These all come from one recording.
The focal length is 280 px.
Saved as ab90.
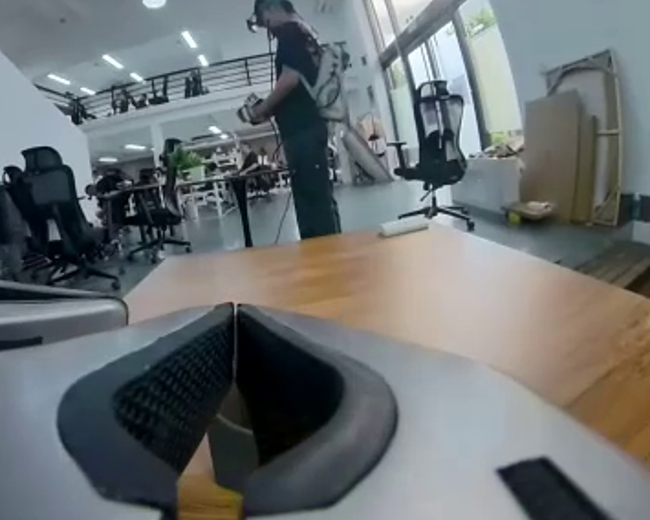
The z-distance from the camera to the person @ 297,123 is 1.26 meters.
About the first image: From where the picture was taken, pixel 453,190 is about 3.13 meters away.
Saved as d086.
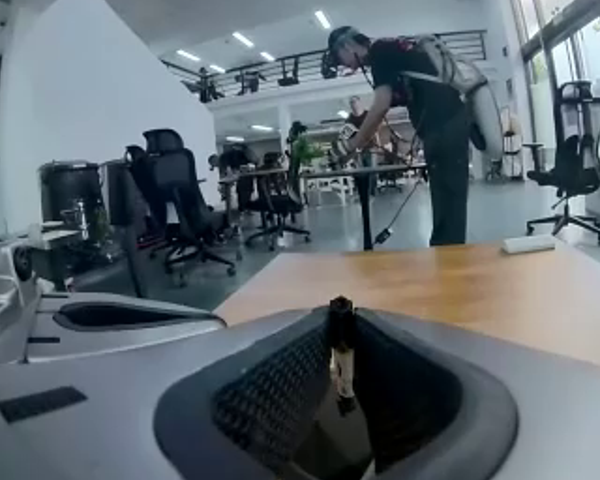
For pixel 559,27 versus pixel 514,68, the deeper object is pixel 514,68.
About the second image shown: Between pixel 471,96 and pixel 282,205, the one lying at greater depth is pixel 282,205.
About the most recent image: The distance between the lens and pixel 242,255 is 2.64 meters.
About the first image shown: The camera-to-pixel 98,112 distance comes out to 4.43 meters.
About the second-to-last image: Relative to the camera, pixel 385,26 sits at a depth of 4.19 meters.
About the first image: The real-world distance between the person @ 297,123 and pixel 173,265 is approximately 0.91 meters.
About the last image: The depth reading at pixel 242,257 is 2.58 meters.
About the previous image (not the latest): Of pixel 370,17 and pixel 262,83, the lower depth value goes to pixel 370,17.
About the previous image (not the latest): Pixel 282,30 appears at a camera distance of 1.08 meters.
